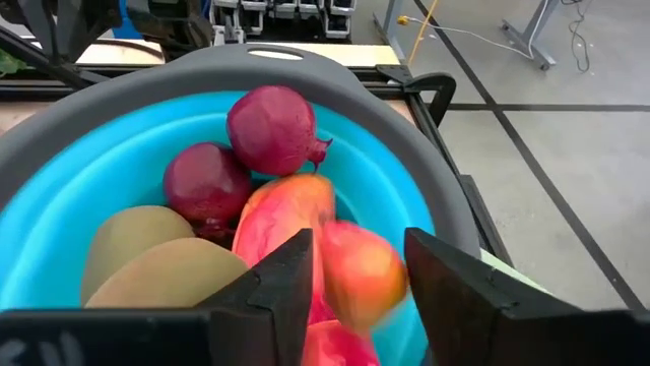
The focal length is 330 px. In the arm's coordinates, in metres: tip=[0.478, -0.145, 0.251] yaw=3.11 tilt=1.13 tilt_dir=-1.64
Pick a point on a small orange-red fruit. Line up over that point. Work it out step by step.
Small orange-red fruit: at (358, 273)
Spot straight below the gripper: (358, 241)
Offset right in the image ≈ -0.002 m
Offset up in the image ≈ -0.016 m
Image right, in the arm's axes = (cos(yaw), sin(yaw)) = (cos(3.11), sin(3.11)) = (-1.000, 0.032)
Image up, in the arm's axes = (-sin(yaw), cos(yaw)) = (-0.032, -1.000)
Move = offset right × image right + offset up × image up = -0.002 × (-1.000, 0.032) + (-0.016) × (-0.032, -1.000) = (0.003, 0.016) m
Target = tip + move = (0.478, -0.145) + (0.003, 0.016) = (0.481, -0.129) m
Distance to move = √(0.003² + 0.016²) = 0.016 m
Lined up before moving (within 0.02 m)? 0.016 < 0.02, so yes
